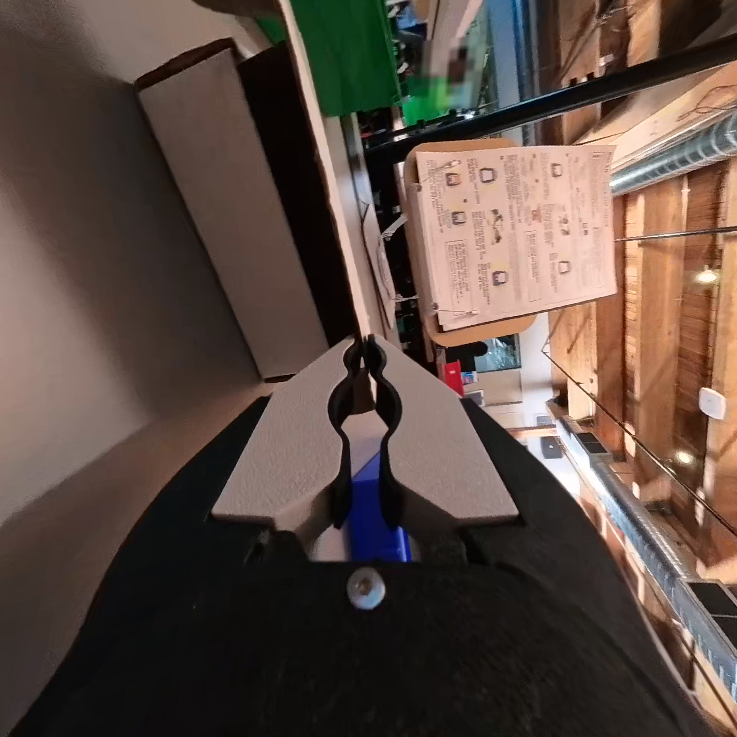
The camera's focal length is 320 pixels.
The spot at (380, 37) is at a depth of 0.29 m.
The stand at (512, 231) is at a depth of 0.58 m.
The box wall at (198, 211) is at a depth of 0.16 m.
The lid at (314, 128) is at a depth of 0.12 m.
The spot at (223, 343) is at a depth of 0.17 m.
